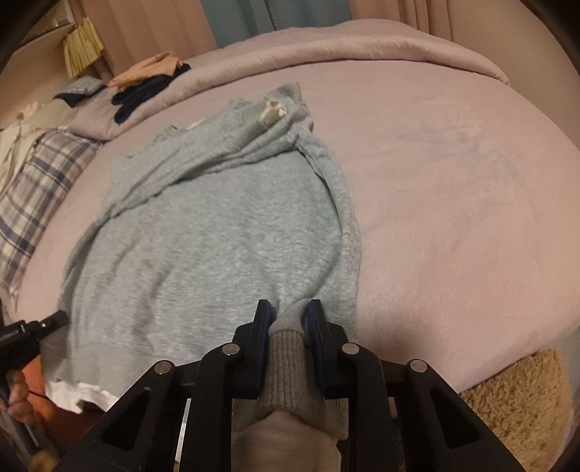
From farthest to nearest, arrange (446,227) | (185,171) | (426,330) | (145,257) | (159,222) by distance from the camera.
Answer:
(185,171) > (159,222) > (145,257) > (446,227) > (426,330)

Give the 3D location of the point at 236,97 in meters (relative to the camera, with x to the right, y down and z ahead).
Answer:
(-0.119, -0.313, 0.431)

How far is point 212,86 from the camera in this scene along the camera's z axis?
1.868 feet

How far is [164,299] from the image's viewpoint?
145 millimetres

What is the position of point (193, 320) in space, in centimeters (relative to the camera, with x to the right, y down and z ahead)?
(-6.2, 5.4, 13.0)

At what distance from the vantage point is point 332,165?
18.8 cm

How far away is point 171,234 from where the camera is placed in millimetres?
188

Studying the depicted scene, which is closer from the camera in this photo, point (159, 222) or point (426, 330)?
point (426, 330)

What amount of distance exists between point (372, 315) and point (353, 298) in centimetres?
1.5

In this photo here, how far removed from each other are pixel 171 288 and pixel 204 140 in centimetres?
21.3

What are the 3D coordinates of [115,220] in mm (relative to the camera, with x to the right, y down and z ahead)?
(-241, -25, 244)

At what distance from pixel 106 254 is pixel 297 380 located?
265 millimetres

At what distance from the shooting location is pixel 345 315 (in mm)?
118

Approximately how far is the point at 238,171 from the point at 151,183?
122 millimetres

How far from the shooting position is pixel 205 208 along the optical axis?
0.20 metres

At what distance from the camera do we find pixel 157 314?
0.14 m

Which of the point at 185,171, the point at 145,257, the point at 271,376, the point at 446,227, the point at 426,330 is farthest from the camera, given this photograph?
the point at 185,171

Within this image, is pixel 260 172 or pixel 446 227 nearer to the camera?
pixel 446 227

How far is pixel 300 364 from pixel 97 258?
0.926 ft

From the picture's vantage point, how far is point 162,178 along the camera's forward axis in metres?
0.24

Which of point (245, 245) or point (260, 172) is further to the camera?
point (260, 172)

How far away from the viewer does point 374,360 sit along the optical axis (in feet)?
0.21

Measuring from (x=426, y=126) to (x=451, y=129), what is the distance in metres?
0.04
